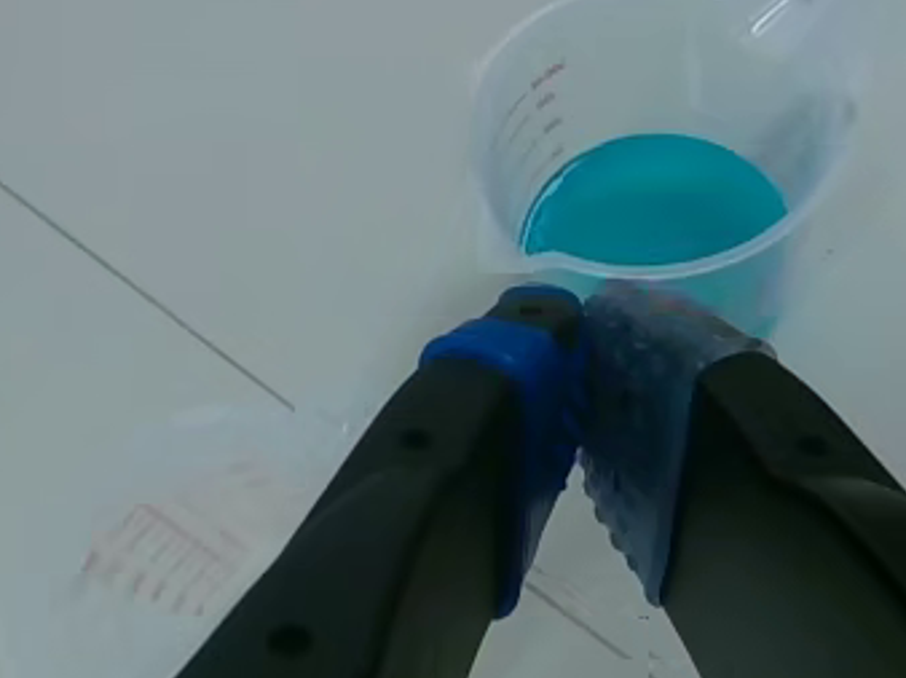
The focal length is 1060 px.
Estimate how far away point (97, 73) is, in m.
0.415
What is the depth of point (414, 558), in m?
0.078
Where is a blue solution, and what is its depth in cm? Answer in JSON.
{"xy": [647, 199], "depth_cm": 32.0}
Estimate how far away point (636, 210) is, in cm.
31.8
